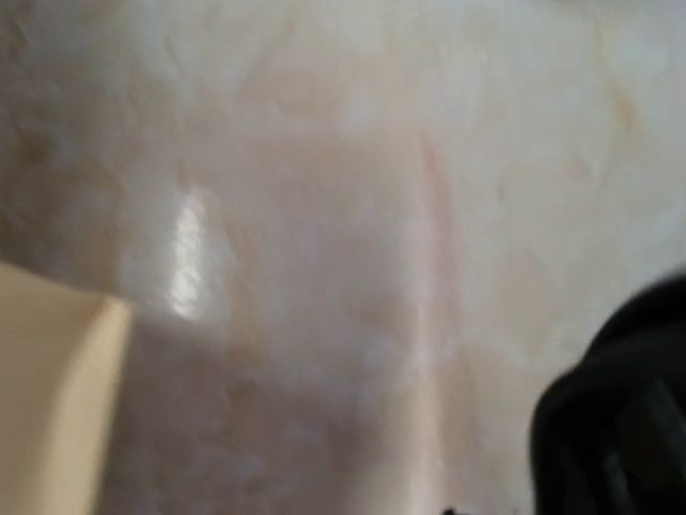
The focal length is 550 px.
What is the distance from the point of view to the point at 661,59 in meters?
0.156

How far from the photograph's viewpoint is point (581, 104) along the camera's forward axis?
15.9 cm

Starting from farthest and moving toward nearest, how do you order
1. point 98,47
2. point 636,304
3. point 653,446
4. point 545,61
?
1. point 98,47
2. point 545,61
3. point 636,304
4. point 653,446

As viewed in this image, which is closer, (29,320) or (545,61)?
(545,61)

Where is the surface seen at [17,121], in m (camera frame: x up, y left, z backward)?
(0.059, 0.138, -0.212)

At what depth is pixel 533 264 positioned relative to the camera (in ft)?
0.496

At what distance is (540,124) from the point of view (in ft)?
0.526

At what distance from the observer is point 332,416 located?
15.4 centimetres

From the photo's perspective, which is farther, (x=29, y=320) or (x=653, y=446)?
(x=29, y=320)

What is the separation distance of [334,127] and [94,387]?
119 millimetres

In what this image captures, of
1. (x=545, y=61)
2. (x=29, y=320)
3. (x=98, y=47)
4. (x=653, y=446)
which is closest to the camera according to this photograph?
(x=653, y=446)

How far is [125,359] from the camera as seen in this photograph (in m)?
0.173

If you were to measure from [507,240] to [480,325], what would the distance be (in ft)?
0.085

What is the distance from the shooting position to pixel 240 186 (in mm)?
179

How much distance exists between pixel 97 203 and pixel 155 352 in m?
0.062

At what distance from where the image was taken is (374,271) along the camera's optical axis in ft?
0.530

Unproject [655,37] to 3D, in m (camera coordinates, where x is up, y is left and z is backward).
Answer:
(0.073, -0.105, -0.159)

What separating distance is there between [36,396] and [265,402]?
0.288 ft

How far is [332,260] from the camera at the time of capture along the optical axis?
16.5cm

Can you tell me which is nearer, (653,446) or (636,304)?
(653,446)

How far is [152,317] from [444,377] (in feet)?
0.312

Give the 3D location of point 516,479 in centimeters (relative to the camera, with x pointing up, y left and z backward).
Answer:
(-6.0, -4.8, -13.8)
